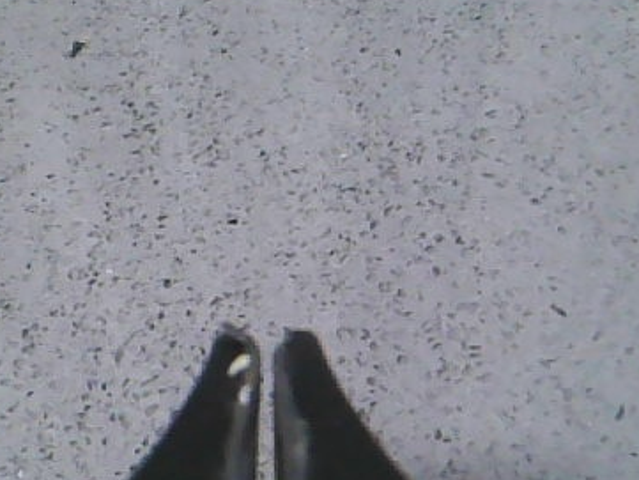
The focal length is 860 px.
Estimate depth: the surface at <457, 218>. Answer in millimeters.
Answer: The depth is 245mm.
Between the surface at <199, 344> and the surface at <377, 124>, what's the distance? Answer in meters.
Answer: It comes to 0.091m.
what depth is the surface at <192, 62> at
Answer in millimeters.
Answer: Its depth is about 287mm.
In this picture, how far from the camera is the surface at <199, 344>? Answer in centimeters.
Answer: Roughly 22.3cm from the viewpoint.
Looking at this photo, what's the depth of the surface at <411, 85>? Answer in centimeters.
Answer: I'd estimate 27.8cm.
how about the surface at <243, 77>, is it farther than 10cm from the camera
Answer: Yes
